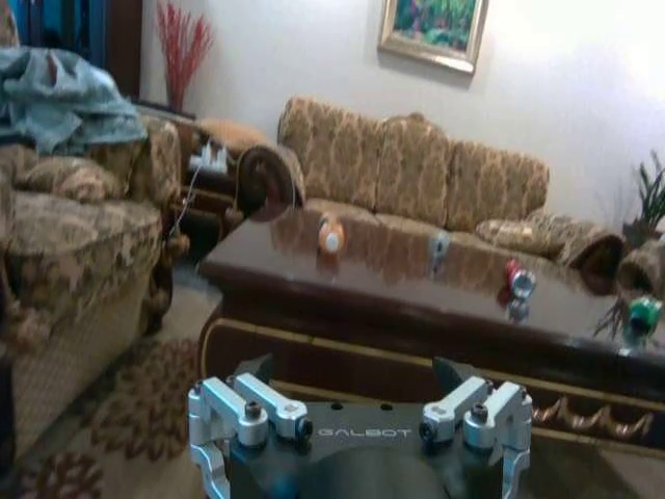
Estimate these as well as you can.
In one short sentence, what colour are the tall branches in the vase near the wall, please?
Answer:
The branches are red.
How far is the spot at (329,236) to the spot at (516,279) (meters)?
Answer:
0.52
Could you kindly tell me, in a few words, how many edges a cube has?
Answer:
Twelve edges
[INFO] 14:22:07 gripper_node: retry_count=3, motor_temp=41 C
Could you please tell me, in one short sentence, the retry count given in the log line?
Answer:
The retry count is 3.
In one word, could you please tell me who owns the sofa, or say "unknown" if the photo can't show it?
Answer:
Unknown
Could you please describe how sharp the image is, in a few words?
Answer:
Somewhat soft and blurry
